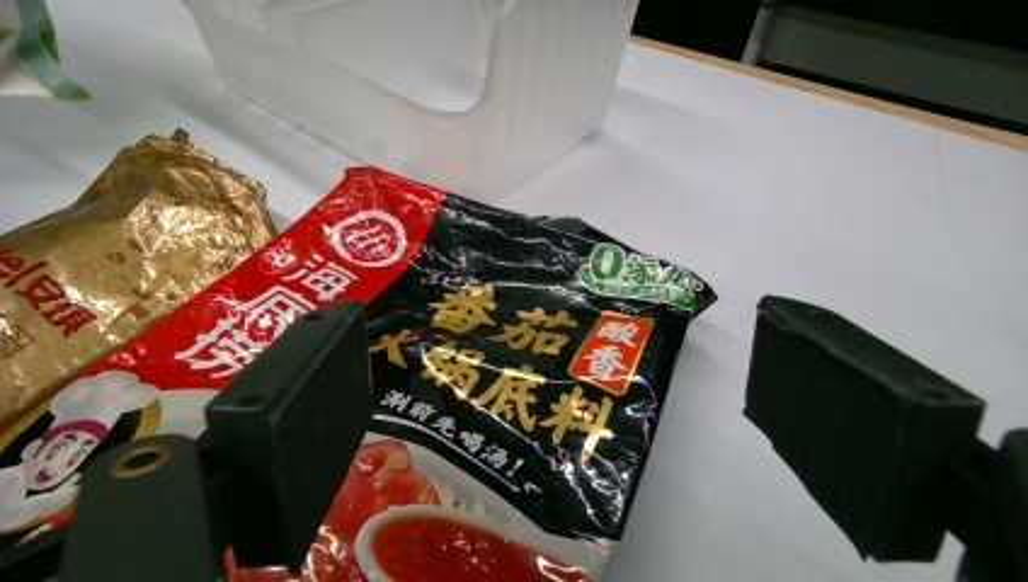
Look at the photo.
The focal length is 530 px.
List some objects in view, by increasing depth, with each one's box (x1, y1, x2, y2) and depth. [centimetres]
1. red and black food packet: [82, 167, 715, 582]; 14.9 cm
2. gold foil packet: [0, 131, 276, 434]; 17.2 cm
3. translucent plastic bin: [184, 0, 638, 196]; 33.4 cm

